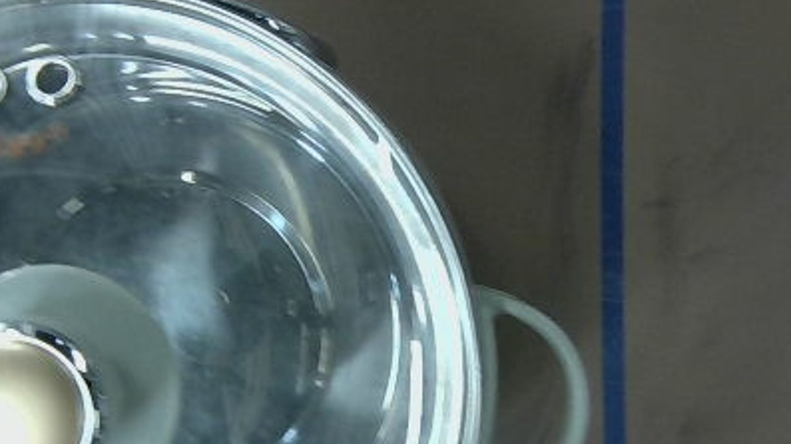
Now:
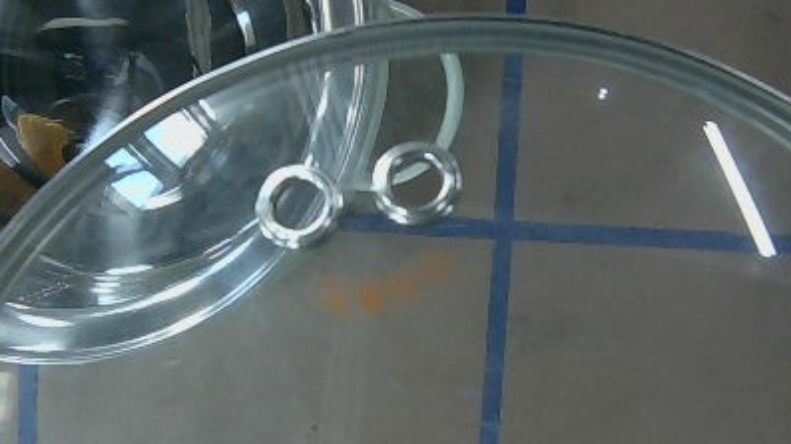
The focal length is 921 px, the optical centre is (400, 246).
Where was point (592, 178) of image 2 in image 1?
[710, 407]
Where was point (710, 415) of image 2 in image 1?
out of view
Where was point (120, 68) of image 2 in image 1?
hidden
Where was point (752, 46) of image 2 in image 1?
out of view
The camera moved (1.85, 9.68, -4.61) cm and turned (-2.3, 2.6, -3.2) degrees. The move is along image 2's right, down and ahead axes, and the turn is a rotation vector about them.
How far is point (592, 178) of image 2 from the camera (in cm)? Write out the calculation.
In image 1: (710, 407)
Lens distortion: small
Corrected for the turn = (710, 407) rotated by (2.3, -2.6, 3.2) degrees = (654, 383)
Shift in y = 383 - 178 = 205 px
Pixels from centre = 383 - 246 = 137 px
Depth = (focal length * move down - pixels from centre * move ahead) / shift = (921 * 9.68 - 137 * (-4.61)) / 205 = (8915.28 - (-631.57)) / 205 = 9546.85 / 205 = 46.6 cm
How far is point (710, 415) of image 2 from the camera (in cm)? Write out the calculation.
In image 1: out of view, so can't triangulate
Estimated depth ~ 46.9 cm
